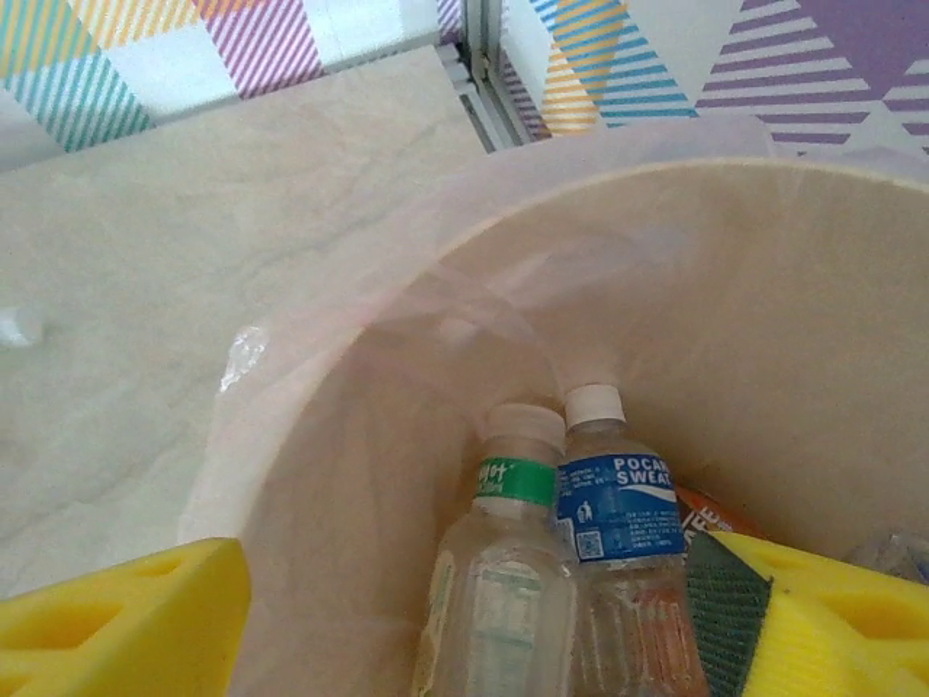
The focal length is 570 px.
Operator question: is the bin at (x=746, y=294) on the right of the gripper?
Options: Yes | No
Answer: Yes
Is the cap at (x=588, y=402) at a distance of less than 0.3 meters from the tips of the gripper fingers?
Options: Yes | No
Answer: Yes
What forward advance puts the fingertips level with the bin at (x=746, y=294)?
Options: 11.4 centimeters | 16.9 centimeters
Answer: 11.4 centimeters
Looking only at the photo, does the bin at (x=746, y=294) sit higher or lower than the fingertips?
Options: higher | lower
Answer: higher
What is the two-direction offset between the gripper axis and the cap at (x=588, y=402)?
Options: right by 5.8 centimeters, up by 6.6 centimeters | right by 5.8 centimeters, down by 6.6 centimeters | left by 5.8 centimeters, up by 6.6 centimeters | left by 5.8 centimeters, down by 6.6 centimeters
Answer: right by 5.8 centimeters, down by 6.6 centimeters
